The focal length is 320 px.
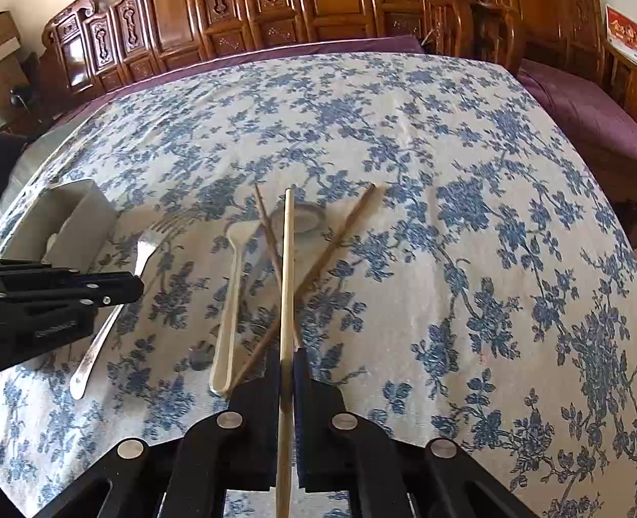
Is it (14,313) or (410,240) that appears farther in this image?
(410,240)

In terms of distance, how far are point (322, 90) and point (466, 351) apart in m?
0.403

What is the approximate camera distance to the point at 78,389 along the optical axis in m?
0.182

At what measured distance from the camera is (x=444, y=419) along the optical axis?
154mm

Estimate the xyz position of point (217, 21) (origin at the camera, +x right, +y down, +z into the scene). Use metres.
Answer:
(-0.385, -1.005, 1.006)

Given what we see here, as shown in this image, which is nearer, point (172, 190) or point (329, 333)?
point (329, 333)

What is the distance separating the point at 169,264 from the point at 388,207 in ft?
0.627

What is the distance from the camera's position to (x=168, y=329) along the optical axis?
0.690ft

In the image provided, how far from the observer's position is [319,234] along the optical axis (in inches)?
9.79

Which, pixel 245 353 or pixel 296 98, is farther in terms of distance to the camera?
pixel 296 98

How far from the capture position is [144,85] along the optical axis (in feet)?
3.543

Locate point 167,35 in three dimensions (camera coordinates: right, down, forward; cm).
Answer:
(-64.4, -103.3, 105.4)

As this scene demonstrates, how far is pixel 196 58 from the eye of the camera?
1.126 m

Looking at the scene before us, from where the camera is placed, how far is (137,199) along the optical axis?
32.0 cm

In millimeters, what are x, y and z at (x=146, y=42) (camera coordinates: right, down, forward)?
(-766, -1047, 1074)

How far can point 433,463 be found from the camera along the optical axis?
0.061 metres

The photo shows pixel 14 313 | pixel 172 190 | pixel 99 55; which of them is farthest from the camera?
pixel 99 55

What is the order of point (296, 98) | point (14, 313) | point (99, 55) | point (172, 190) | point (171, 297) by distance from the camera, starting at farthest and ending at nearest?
point (99, 55), point (296, 98), point (172, 190), point (171, 297), point (14, 313)

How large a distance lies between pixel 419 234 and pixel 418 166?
0.090 meters

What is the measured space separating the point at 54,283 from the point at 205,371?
12.2 centimetres

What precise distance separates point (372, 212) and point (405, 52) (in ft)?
2.864

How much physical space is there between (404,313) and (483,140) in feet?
0.790

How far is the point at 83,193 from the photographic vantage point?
29.1cm
